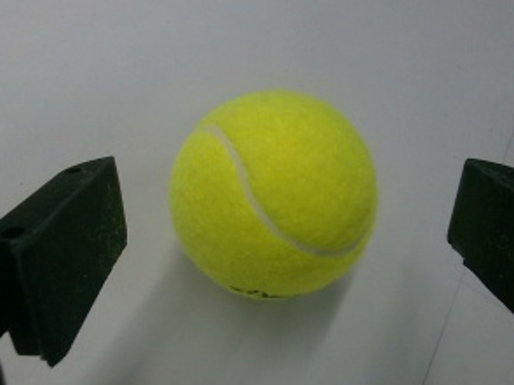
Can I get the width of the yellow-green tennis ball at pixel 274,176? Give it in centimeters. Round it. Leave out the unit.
6
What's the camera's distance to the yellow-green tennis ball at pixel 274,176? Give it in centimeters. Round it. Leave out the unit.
9
